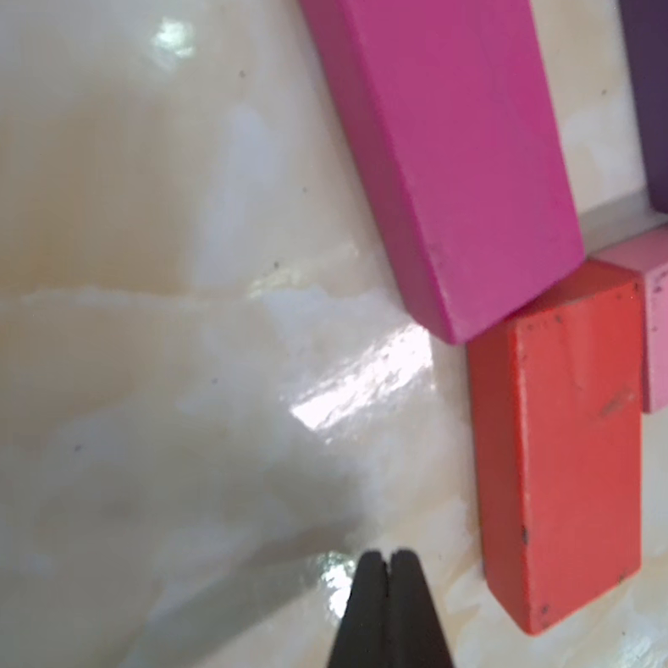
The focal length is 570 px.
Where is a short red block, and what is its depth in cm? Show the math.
Location: (554, 366)
Edges: (556, 285), (556, 622)
Span in the image = 622 - 285 = 337 px
Real span ≈ 6.1 cm
Distance from the camera = focal length × real span / span in the image = 570 × 6.1 / 337 = 10.3 cm
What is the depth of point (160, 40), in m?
0.074
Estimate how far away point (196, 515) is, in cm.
8.8
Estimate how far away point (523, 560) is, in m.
0.102
